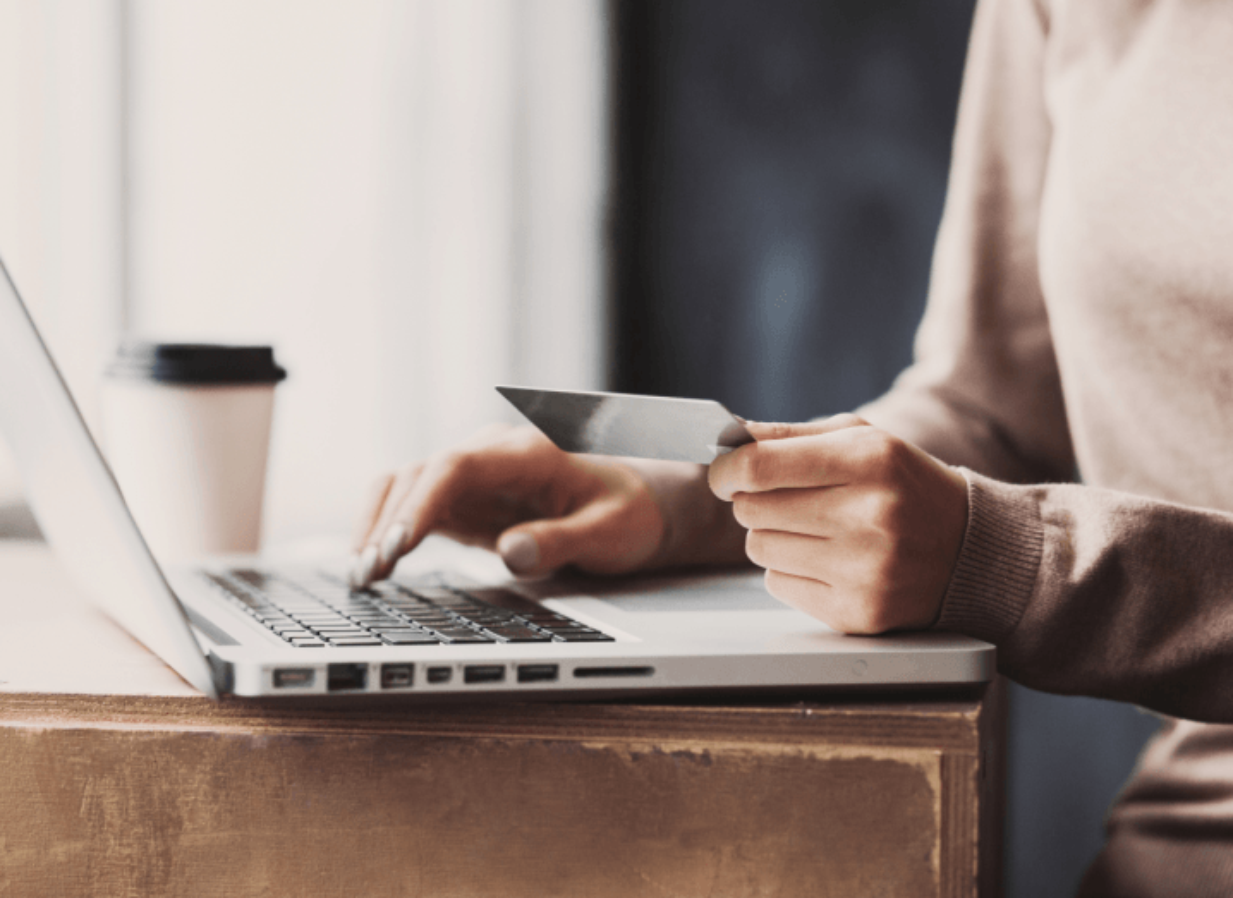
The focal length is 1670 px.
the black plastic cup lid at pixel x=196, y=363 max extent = 8.0 centimetres.
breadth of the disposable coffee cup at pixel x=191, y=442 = 10.0 centimetres.
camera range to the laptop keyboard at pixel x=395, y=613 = 58.7 centimetres.
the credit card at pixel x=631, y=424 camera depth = 53.3 centimetres.
